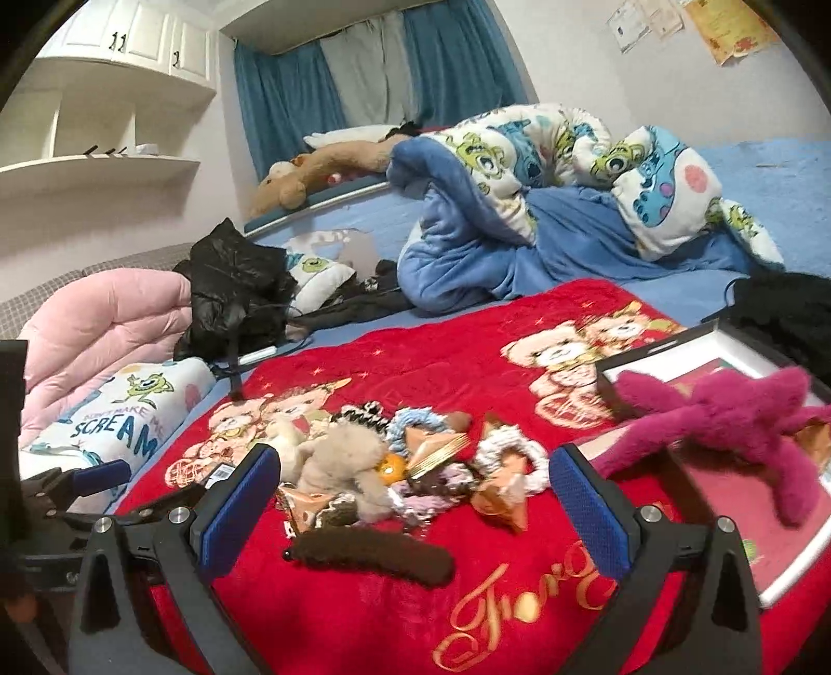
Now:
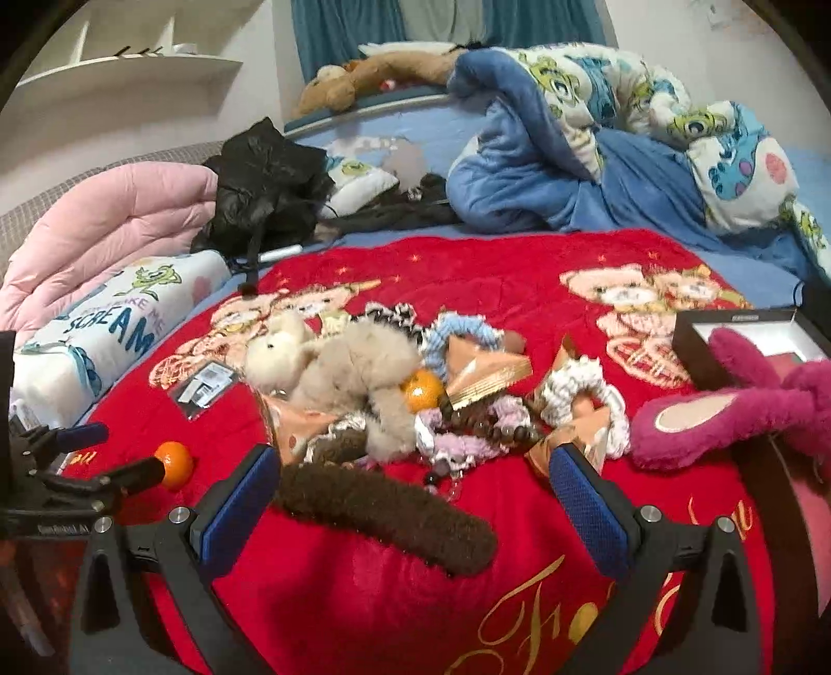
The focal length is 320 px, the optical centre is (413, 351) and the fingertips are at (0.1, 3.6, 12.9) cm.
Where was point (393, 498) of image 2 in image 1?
[380, 542]
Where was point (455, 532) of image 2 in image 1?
[426, 559]
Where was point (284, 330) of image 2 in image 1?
[280, 435]
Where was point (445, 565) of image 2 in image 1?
[422, 581]
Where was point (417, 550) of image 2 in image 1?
[401, 574]
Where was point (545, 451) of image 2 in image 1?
[482, 498]
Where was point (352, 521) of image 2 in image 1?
[354, 561]
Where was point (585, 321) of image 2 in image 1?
[520, 387]
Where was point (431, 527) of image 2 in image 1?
[407, 556]
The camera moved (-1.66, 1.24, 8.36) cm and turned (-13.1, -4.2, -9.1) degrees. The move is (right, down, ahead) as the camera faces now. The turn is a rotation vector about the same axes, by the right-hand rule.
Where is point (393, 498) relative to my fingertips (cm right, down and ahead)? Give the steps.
Match in image 1: (380, 542)
Lens distortion: too large to triangulate
Depth by eye: about 13.7 cm
Right of the camera: about -1.0 cm
Down from the camera: about 6.8 cm
Offset = (right, down, depth) - fingertips = (-1.0, 6.8, 13.7) - (0.1, 3.6, 12.9) = (-1.1, 3.2, 0.8) cm
If I closed now, would that point be between the fingertips? no
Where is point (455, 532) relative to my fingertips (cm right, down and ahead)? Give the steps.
Match in image 1: (426, 559)
Lens distortion: too large to triangulate
Depth by eye: about 12.6 cm
Right of the camera: about 1.9 cm
Down from the camera: about 8.1 cm
Offset = (right, down, depth) - fingertips = (1.9, 8.1, 12.6) - (0.1, 3.6, 12.9) = (1.8, 4.5, -0.3) cm
If I closed now, would that point be between the fingertips? no
